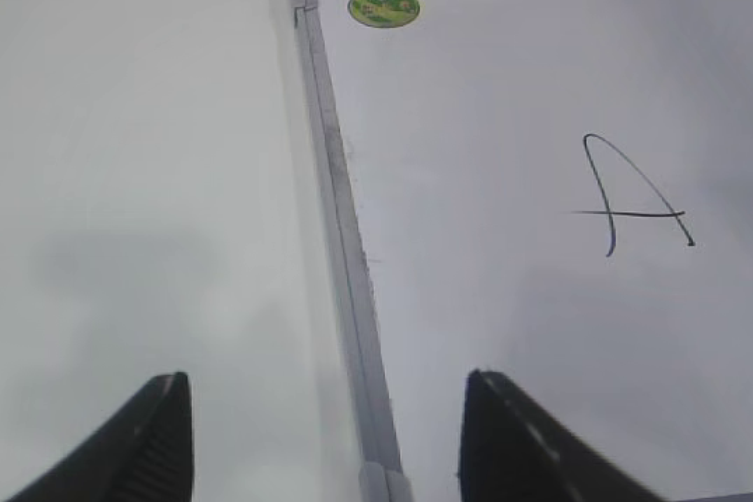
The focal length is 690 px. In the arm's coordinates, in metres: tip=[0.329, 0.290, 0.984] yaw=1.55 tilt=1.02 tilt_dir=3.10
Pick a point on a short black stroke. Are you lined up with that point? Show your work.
Short black stroke: at (610, 214)
Spot straight below the gripper: below the picture
Offset right in the picture: about 0.173 m
Offset up in the picture: about 0.206 m
Picture right, in the arm's axes = (cos(yaw), sin(yaw)) = (cos(1.55), sin(1.55)) = (0.021, 1.000)
Picture up, in the arm's axes = (-sin(yaw), cos(yaw)) = (-1.000, 0.021)
Move = offset right * picture right + offset up * picture up = 0.173 * (0.021, 1.000) + 0.206 * (-1.000, 0.021) = (-0.202, 0.177) m
New position = tip + move = (0.329, 0.290) + (-0.202, 0.177) = (0.127, 0.467) m
Distance to move = sqrt((-0.202)^2 + 0.177^2) = 0.269 m
Lined up (within 0.02 m)? 0.269 >= 0.02, so no
